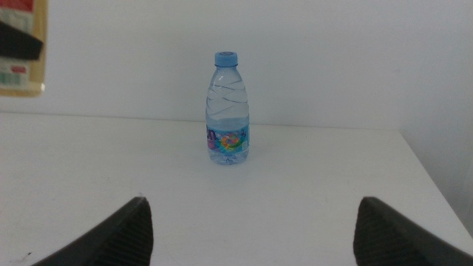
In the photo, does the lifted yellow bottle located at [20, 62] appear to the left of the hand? yep
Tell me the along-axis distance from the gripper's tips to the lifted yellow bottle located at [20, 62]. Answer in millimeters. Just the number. 212
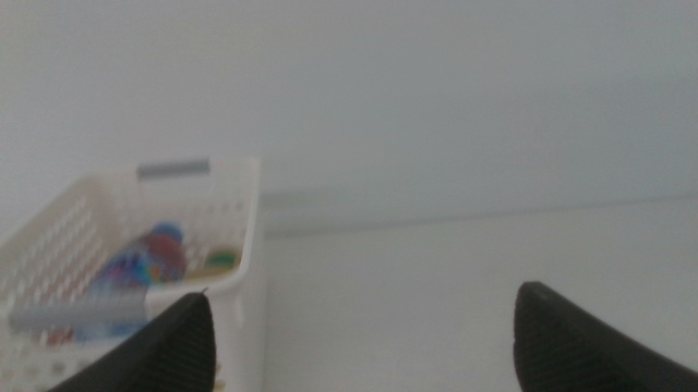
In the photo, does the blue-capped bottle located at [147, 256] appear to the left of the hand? yep
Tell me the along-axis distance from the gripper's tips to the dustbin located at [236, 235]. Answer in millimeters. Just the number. 393
